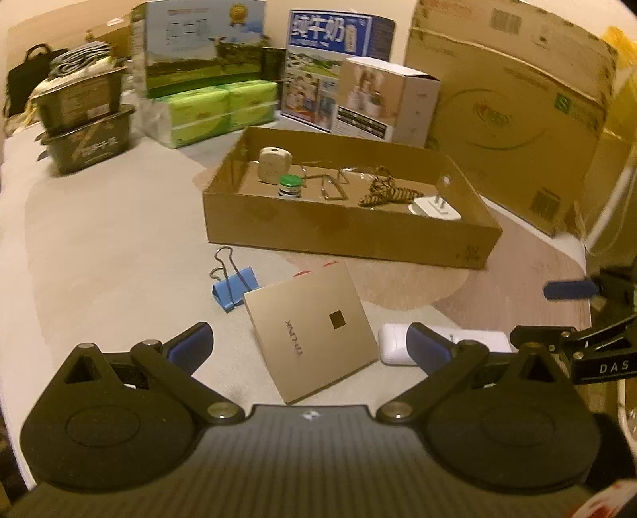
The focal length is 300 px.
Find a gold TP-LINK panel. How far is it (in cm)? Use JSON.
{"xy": [313, 332], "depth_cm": 21.3}
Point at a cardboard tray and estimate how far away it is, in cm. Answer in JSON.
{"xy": [474, 247], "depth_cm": 30.8}
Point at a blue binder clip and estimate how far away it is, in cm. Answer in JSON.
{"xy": [235, 285], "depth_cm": 25.8}
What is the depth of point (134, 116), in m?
0.561
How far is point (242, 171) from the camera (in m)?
0.421
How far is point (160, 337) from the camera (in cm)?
22.2
